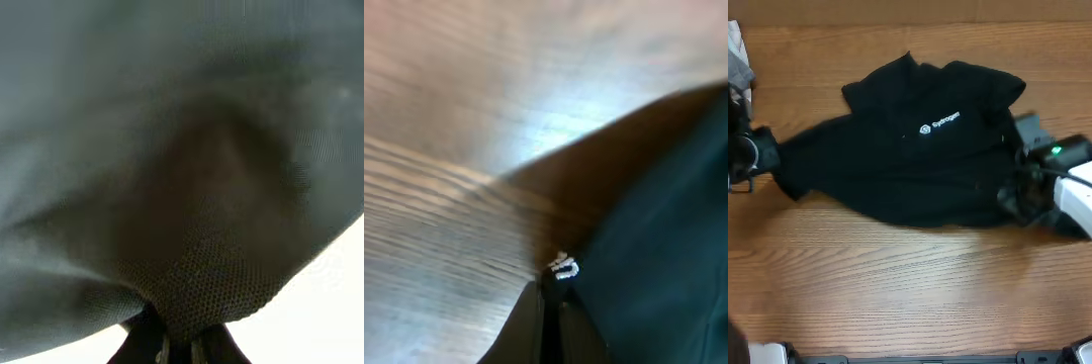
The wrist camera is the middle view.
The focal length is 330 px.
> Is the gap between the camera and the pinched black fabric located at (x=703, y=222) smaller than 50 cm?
yes
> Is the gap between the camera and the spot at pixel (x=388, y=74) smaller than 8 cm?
no
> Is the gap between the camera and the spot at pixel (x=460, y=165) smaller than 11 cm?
no
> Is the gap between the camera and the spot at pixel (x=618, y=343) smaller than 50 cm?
yes
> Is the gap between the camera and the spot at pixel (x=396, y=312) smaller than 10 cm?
no
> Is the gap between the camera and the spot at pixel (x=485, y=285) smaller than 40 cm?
yes
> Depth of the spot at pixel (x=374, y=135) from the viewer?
~21 cm
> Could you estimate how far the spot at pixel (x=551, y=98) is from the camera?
~23 cm
